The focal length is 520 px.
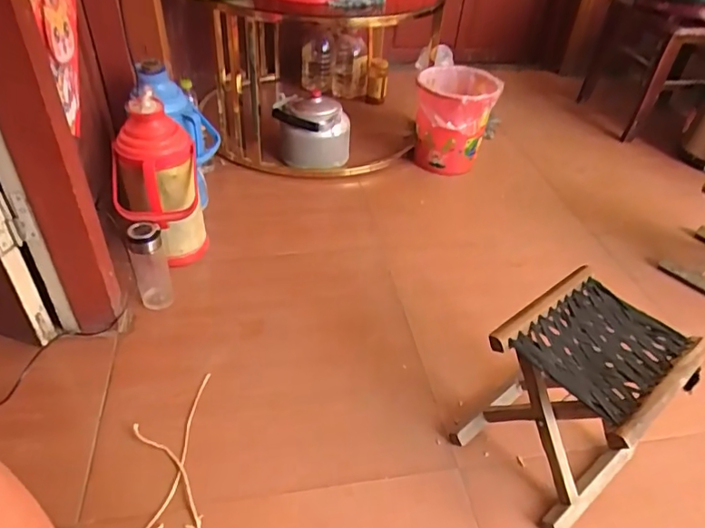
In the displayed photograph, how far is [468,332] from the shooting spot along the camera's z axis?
44.41 inches

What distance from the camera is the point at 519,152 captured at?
1.622 metres

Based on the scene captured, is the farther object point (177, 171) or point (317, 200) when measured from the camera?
point (317, 200)

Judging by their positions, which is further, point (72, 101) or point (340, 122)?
point (340, 122)

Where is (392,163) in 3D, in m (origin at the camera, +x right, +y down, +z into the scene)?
(0.122, -0.308, 1.595)

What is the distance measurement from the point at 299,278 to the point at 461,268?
15.30 inches

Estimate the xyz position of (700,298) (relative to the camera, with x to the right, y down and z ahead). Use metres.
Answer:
(0.804, 0.078, 1.202)

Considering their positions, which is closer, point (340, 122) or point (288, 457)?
point (288, 457)

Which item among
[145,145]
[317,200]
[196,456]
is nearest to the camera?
[196,456]

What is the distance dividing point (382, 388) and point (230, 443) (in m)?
0.286

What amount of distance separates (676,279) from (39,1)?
1423 mm

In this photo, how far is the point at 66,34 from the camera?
0.964 metres

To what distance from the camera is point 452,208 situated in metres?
1.415

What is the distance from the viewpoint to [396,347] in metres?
1.049

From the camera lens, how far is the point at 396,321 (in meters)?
1.116

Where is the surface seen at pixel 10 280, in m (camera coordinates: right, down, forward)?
(-0.586, 0.029, 0.895)

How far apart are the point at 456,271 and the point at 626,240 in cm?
44.4

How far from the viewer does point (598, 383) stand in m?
0.728

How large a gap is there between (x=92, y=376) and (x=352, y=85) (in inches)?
55.53

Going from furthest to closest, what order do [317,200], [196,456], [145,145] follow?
[317,200] > [145,145] > [196,456]

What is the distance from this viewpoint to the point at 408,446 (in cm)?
89.8

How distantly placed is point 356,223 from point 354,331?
377mm

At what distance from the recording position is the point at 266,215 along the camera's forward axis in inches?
57.70
